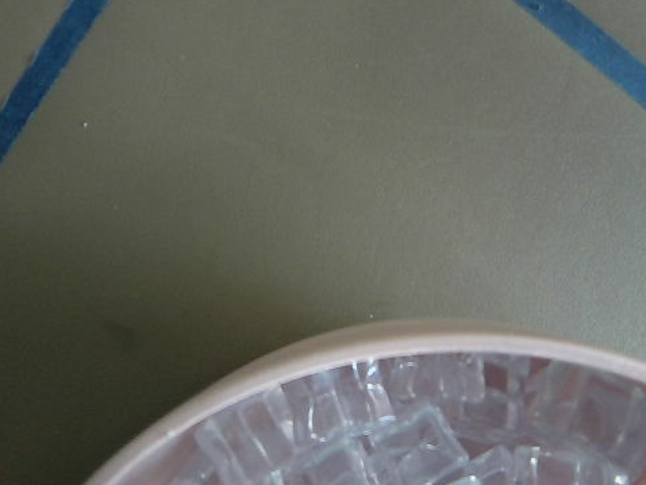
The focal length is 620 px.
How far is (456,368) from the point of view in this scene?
0.533ft

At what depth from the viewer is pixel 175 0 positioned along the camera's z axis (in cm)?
20.2

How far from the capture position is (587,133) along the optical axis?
204mm

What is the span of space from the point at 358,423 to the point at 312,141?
93mm

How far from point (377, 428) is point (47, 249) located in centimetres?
12.9

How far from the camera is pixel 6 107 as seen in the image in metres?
0.21

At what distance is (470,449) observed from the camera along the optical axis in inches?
6.55

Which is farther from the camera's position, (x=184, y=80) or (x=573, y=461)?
(x=184, y=80)

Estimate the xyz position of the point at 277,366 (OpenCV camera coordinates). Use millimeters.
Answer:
(-9, 24, 121)

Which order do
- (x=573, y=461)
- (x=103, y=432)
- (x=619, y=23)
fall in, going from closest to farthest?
(x=573, y=461), (x=619, y=23), (x=103, y=432)

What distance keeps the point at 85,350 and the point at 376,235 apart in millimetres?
110

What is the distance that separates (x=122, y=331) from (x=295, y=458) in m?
0.09

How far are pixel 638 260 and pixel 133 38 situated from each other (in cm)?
18.3

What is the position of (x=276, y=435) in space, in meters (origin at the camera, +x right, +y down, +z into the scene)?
(-0.013, 0.052, 0.168)

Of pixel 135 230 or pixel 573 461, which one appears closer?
pixel 573 461

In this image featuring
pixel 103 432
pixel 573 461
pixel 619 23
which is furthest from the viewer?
pixel 103 432

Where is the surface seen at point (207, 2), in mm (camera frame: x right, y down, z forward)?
(-37, -77, 201)

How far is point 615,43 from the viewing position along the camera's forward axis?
200 mm

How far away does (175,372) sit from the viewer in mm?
222

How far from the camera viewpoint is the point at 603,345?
0.707 ft

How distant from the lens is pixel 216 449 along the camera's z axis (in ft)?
0.56

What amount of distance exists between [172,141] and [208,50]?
0.03 metres
